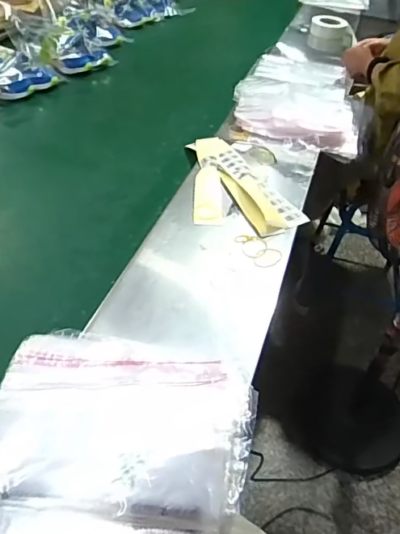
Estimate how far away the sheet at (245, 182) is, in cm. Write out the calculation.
Opposite edges: (187, 145), (280, 233)
Physical span: about 25.5 cm
Span in the image = sqrt((280 - 187)^2 + (233 - 145)^2) = 128 px
Focal length: about 450 px
Distance from the camera = focal length * physical span / span in the image = 450 * 25.5 / 128 = 89.6 cm
